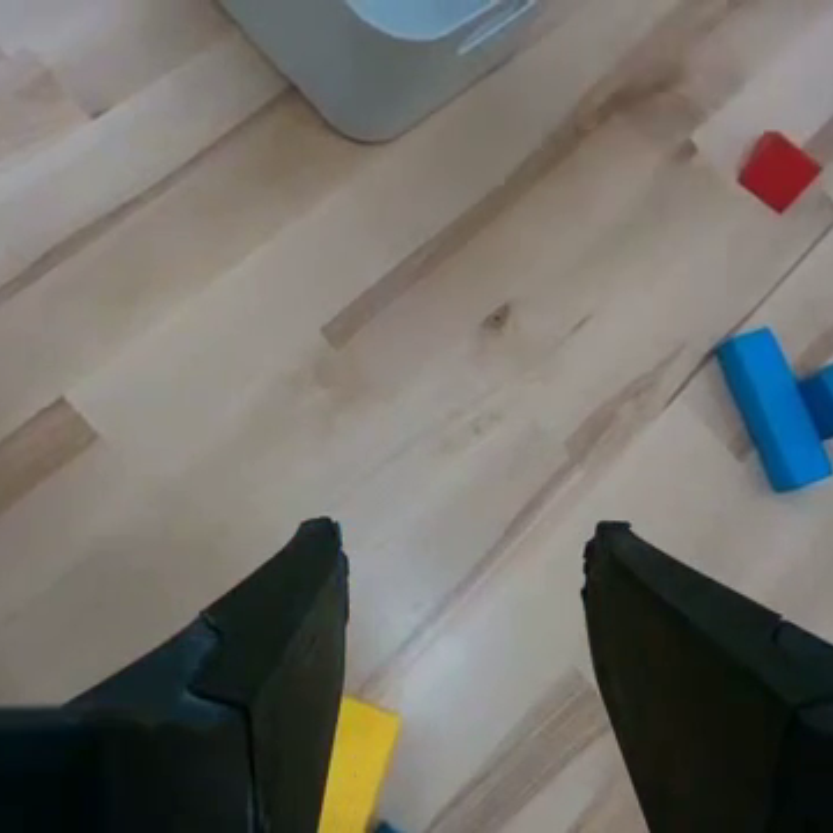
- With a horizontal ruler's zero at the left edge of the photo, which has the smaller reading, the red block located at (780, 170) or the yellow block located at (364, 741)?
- the yellow block
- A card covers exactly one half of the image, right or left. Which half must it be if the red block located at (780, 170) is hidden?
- right
